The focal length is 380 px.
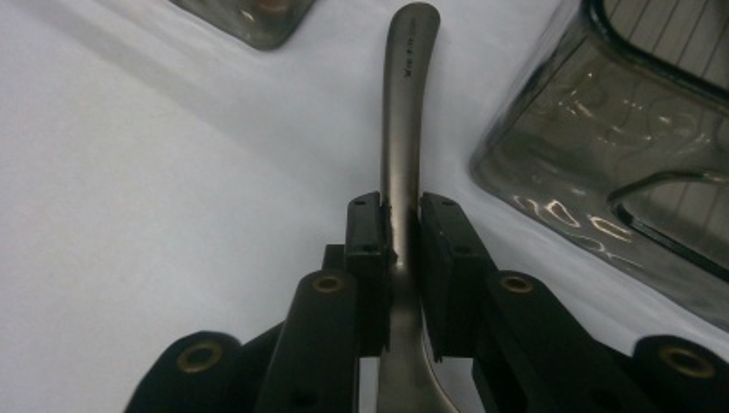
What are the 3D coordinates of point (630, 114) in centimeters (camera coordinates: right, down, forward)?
(5.0, -1.7, 7.0)

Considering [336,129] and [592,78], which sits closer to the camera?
[592,78]

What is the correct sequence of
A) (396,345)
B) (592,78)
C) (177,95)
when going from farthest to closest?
(177,95), (396,345), (592,78)

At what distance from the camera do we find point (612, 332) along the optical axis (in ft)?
0.41

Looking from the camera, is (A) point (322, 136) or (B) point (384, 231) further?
(A) point (322, 136)

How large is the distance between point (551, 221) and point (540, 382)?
8.5 centimetres

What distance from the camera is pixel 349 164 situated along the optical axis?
0.14 m

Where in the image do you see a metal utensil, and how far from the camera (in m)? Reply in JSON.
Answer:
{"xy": [404, 129], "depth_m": 0.108}

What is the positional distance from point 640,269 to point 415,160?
0.261 ft

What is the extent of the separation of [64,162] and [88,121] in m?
0.02

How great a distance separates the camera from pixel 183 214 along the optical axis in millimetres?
131

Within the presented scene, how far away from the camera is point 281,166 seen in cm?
13.6

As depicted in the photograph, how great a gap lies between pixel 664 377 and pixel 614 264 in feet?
0.27

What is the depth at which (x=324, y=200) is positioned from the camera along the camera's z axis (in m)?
0.13

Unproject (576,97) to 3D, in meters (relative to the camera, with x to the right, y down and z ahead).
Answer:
(0.043, -0.022, 0.074)

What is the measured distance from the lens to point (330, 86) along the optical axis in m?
0.14

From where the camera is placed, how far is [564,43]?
0.07 metres

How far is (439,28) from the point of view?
141mm
